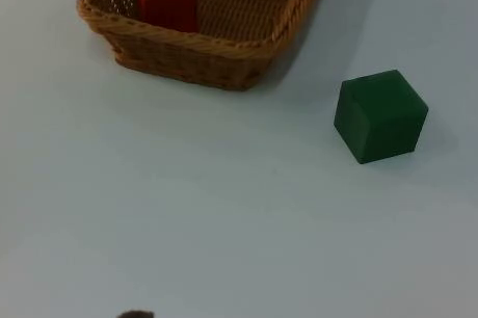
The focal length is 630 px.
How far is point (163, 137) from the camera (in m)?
0.54
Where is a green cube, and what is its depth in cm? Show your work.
Pixel: (380, 113)
Edge pixels: (336, 126), (425, 104)
Span in the image = √((425 - 336)² + (126 - 104)²) = 92 px
True span ≈ 7.3 cm
Distance from the camera = focal length · true span / span in the image = 630 · 7.3 / 92 = 50.0 cm
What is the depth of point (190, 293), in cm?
44.2
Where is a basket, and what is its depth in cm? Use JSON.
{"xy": [248, 25], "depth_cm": 62.1}
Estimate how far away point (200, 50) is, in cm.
52.0
